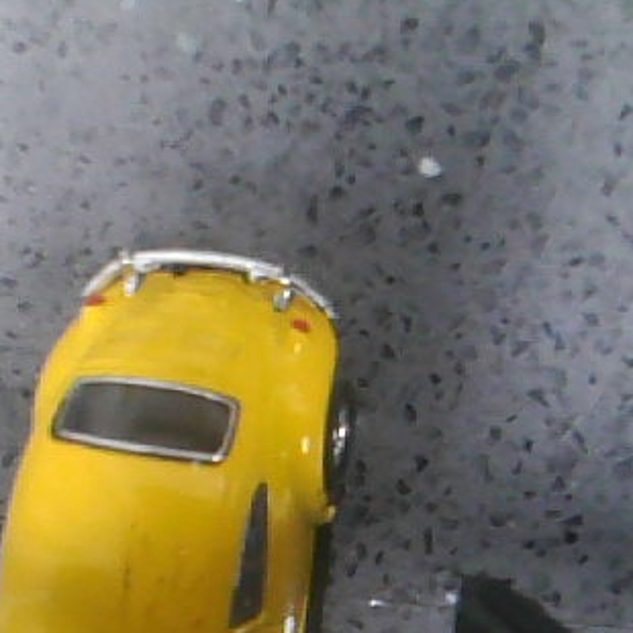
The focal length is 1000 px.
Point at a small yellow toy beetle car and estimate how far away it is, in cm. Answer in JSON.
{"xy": [176, 489], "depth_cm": 13.2}
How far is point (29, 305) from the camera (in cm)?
17.7
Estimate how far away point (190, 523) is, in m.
0.131
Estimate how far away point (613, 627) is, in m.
0.148
